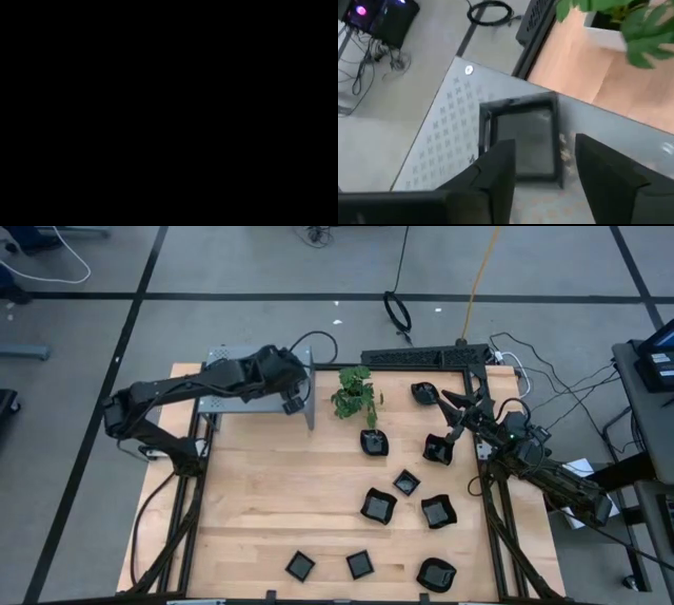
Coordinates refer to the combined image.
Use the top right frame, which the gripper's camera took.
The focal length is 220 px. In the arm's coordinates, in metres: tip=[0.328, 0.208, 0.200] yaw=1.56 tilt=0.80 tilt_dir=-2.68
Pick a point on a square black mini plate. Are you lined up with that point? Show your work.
Square black mini plate: pixel (521, 142)
Going straight down, the gripper lands at: (568, 153)
Gap right in the picture ≈ -0.035 m
Gap up in the picture ≈ 0.010 m
Picture right, in the arm's axes = (cos(yaw), sin(yaw)) = (cos(1.56), sin(1.56)) = (0.011, 1.000)
Picture up, in the arm's axes = (-sin(yaw), cos(yaw)) = (-1.000, 0.011)
Move = gap right · picture right + gap up · picture up = -0.035 · (0.011, 1.000) + 0.010 · (-1.000, 0.011) = (-0.010, -0.035) m
Goal = tip + move = (0.328, 0.208) + (-0.010, -0.035) = (0.318, 0.173) m
Distance to move = √((-0.010)² + (-0.035)²) = 0.036 m
Lined up (within 0.02 m)? 0.036 ≥ 0.02, so no
